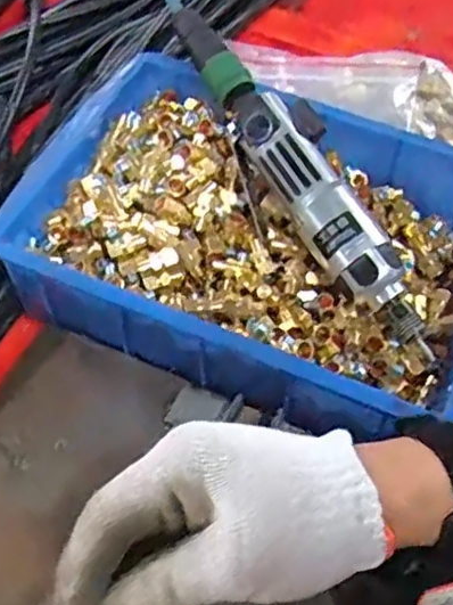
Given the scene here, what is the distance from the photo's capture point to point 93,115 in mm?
476

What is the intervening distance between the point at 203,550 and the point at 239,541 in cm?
1.7

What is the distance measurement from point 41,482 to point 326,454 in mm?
191

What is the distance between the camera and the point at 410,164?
486mm

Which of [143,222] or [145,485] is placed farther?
[143,222]

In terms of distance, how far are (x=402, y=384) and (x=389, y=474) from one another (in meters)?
0.116

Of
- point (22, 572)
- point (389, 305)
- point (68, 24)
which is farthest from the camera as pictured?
point (68, 24)

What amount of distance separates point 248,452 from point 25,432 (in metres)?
0.186

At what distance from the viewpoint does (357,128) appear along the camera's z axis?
0.473 metres

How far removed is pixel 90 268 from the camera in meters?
0.430

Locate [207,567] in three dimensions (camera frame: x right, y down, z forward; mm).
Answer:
(-7, 105, 266)

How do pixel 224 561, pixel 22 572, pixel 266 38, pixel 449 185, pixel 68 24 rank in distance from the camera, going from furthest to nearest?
pixel 266 38
pixel 68 24
pixel 449 185
pixel 22 572
pixel 224 561

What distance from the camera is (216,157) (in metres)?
0.475

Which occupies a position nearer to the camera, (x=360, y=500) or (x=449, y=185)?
(x=360, y=500)

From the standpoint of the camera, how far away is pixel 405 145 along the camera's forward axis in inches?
18.73

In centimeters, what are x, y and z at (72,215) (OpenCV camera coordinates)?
(-9.8, -5.4, 44.6)

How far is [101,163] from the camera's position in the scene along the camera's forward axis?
465mm

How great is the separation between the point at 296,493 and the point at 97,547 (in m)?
0.084

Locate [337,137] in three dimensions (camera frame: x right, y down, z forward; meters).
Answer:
(0.076, -0.112, 0.483)

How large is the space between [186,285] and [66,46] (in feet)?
0.809

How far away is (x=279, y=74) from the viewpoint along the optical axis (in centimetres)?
50.0

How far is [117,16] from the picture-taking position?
1.828ft

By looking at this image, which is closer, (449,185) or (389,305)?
(389,305)
